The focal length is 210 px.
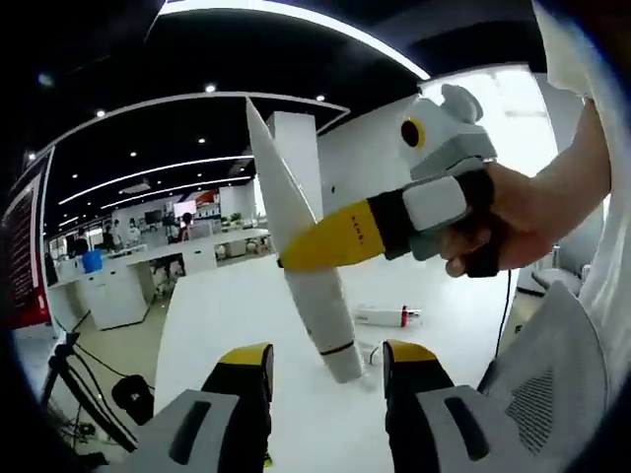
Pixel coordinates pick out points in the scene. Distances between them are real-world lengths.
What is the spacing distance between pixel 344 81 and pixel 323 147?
156.0cm

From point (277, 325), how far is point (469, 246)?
451 mm

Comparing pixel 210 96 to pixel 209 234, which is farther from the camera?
pixel 209 234

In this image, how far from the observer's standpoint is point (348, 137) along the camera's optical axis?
3.317 meters

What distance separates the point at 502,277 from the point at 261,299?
82.7cm

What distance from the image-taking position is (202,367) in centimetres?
30.9

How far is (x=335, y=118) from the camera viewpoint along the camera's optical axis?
3.183 metres

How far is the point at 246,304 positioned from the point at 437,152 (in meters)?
0.621

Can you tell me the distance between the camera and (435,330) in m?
0.369

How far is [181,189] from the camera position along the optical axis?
16.259ft

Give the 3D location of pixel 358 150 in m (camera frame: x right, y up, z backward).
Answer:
(0.561, 1.664, -3.207)

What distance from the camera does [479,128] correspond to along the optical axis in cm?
9.6

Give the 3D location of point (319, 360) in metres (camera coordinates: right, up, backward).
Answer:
(-0.010, -0.204, -0.342)

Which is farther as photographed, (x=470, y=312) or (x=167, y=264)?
(x=167, y=264)

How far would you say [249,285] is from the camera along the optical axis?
2.484 feet

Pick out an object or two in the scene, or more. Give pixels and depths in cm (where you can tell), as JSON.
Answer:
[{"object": "black tripod", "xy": [74, 389]}, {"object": "white pillar", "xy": [296, 158], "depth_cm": 289.1}, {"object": "grey mesh chair", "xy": [547, 379]}]

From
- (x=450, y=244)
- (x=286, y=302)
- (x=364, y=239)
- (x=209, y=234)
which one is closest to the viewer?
(x=364, y=239)

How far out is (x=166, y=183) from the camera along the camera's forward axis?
4.542 m
